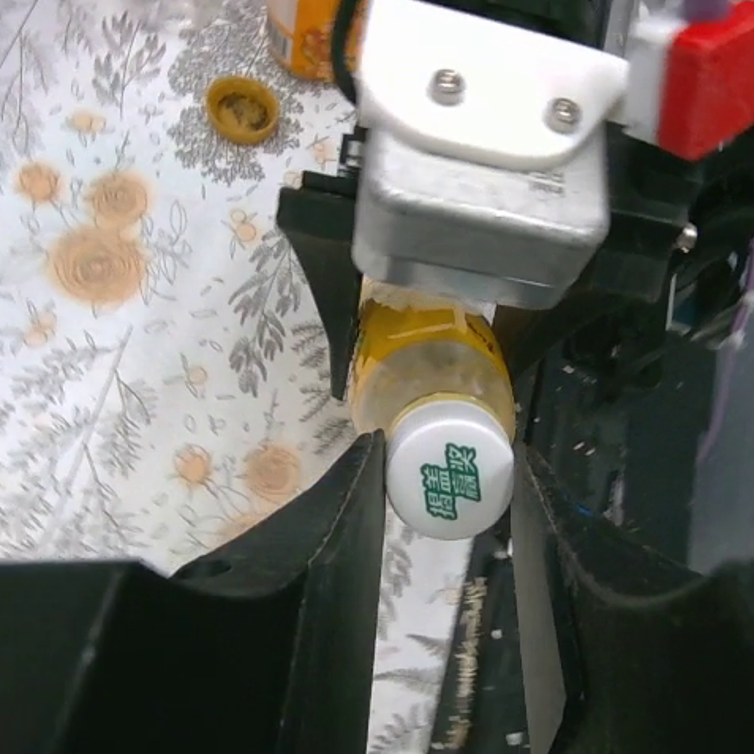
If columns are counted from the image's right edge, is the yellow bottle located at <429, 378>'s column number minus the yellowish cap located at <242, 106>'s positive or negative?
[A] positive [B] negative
B
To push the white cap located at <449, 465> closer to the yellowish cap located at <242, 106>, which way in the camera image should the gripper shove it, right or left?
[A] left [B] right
A
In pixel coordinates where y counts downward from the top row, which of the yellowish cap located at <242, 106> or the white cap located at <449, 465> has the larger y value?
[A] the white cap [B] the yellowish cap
A
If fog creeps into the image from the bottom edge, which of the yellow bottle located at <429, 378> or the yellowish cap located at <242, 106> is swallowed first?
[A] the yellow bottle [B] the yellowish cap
A
